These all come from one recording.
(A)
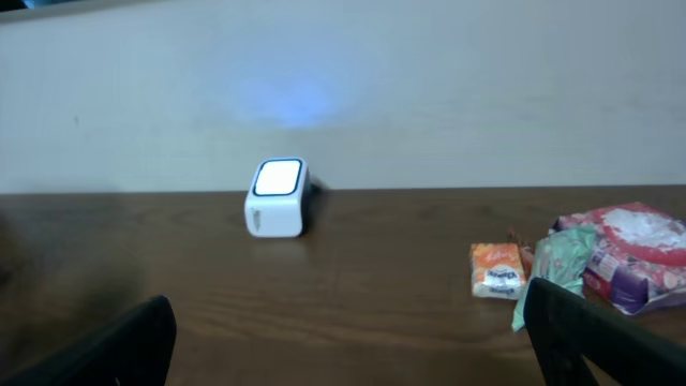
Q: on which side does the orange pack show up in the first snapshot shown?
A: right
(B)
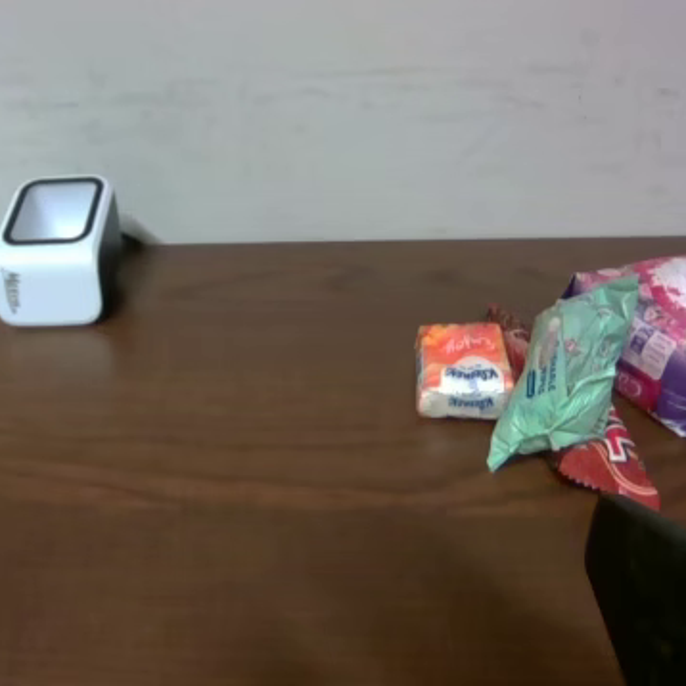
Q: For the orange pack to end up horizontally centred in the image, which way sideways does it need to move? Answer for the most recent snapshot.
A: left
